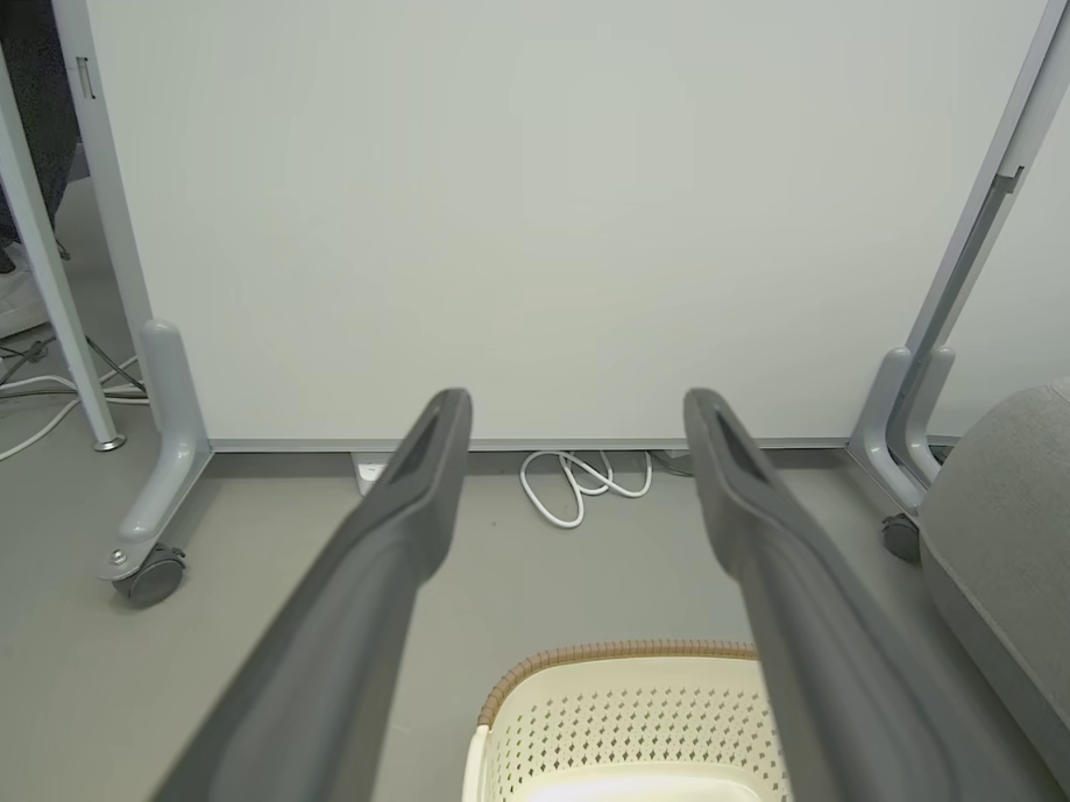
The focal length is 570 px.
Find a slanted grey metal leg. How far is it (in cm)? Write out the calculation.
Location: (185, 451)
Edge pixels: (145, 563), (183, 346)
Size in the image = sqrt((183 - 145)^2 + (563 - 346)^2) = 220 px
Actual size: about 23.4 cm
Distance = focal length * actual size / size in the image = 570 * 23.4 / 220 = 60.6 cm
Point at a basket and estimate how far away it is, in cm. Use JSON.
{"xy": [630, 722], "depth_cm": 47.3}
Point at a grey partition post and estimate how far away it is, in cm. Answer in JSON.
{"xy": [890, 437], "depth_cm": 89.4}
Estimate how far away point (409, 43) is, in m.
0.517
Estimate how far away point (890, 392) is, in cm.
82.7
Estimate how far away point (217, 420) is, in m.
0.683
